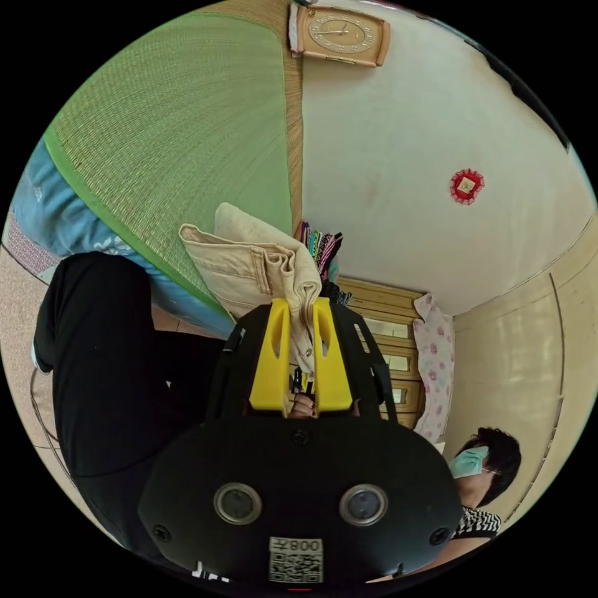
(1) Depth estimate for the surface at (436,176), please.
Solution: About 29.5 inches.
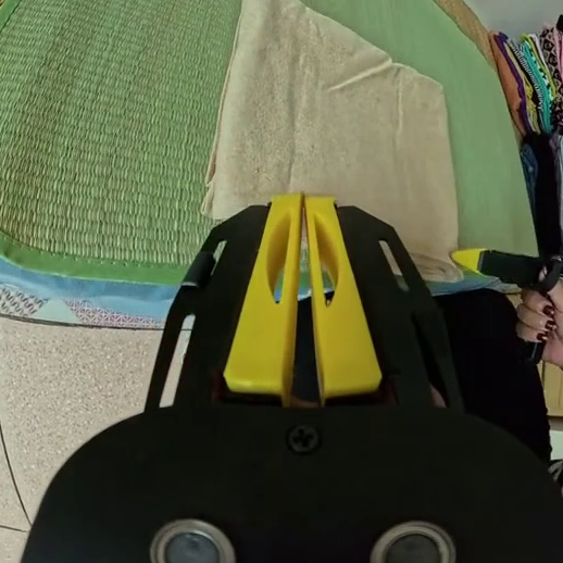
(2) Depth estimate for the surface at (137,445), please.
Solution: About 2.2 inches.
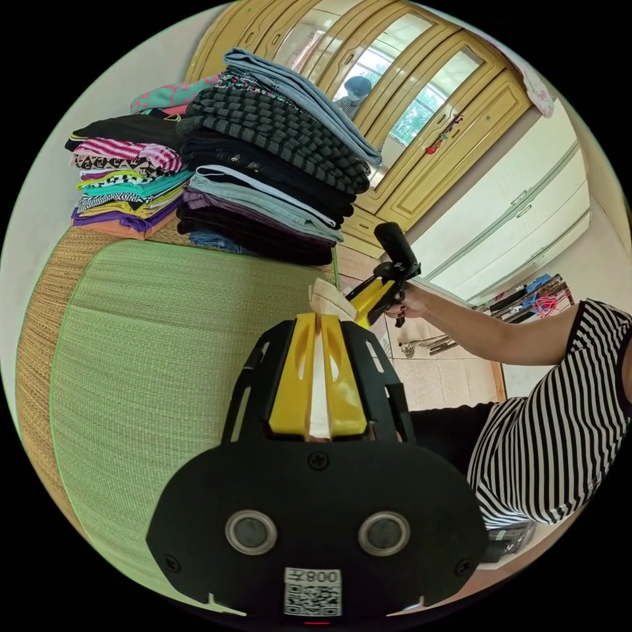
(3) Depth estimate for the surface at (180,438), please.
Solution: About 9.3 inches.
